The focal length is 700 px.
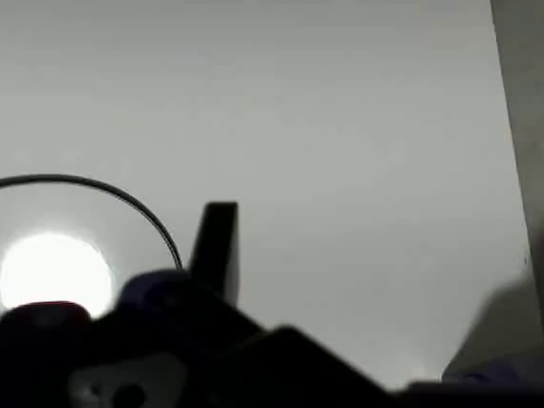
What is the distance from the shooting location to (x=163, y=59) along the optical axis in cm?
43.6

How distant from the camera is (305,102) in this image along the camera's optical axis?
476 millimetres

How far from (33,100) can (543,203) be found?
0.406m

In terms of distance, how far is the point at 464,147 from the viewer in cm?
52.8

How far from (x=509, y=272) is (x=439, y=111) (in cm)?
18.4

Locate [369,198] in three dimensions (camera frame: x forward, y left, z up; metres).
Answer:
(0.530, -0.074, 0.005)

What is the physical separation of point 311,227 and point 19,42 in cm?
24.1

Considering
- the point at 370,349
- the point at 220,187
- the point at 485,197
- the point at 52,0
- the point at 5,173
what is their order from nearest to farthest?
the point at 52,0, the point at 5,173, the point at 220,187, the point at 485,197, the point at 370,349

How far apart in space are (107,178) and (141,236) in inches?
2.07

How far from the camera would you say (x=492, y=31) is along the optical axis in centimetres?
48.3

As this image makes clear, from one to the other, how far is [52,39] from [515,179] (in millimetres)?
364

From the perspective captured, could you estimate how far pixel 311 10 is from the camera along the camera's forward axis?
44.3cm

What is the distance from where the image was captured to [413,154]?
0.520 meters

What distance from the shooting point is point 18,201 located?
0.462 m

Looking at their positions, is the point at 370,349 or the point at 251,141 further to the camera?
the point at 370,349

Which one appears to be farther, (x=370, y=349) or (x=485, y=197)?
(x=370, y=349)

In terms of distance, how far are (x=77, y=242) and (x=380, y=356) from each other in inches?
11.10

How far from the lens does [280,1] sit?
43.5cm

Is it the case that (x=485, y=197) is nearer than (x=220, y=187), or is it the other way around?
(x=220, y=187)

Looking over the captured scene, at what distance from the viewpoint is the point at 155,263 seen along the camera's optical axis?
513 mm

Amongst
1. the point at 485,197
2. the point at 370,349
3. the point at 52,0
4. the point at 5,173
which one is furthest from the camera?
the point at 370,349

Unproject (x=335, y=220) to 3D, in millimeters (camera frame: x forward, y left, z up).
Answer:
(532, -48, -12)

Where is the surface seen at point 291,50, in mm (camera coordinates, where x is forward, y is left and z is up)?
(453, -13, 101)
